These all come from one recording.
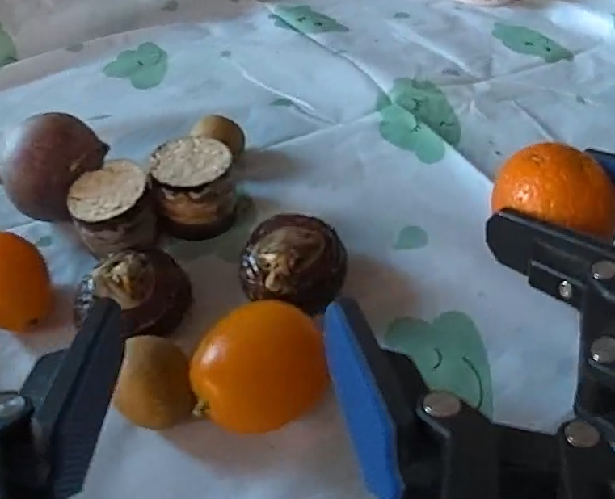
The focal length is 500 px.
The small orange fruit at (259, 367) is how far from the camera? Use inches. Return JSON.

{"value_in": 4.9}

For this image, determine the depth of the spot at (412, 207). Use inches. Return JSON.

{"value_in": 7.9}

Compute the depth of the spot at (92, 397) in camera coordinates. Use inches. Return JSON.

{"value_in": 3.5}

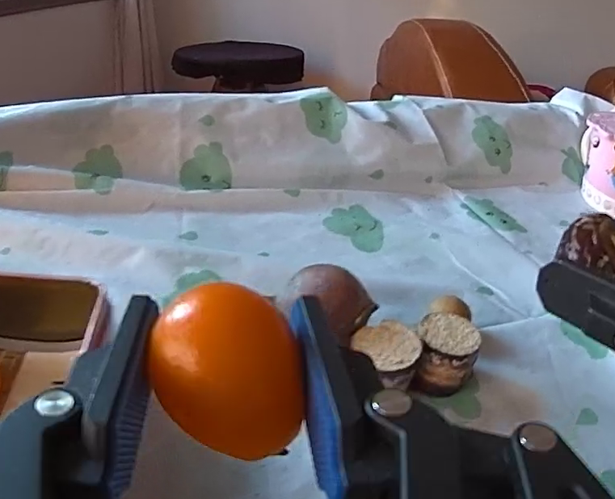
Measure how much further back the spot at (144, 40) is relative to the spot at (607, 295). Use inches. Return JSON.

{"value_in": 77.5}

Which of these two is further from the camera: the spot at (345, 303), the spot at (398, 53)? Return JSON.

{"value": "spot at (398, 53)"}

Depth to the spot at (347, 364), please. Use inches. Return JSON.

{"value_in": 3.9}

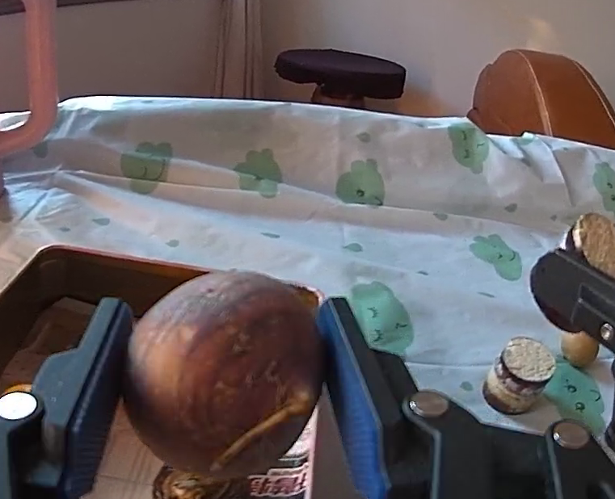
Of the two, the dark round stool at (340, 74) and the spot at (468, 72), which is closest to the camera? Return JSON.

{"value": "dark round stool at (340, 74)"}

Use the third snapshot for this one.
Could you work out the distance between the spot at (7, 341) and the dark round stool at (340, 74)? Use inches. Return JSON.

{"value_in": 76.8}

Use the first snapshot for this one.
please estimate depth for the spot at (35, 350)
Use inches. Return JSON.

{"value_in": 6.0}

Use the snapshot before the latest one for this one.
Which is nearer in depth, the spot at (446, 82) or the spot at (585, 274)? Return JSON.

{"value": "spot at (585, 274)"}

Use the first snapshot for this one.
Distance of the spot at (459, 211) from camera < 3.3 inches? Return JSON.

{"value": false}

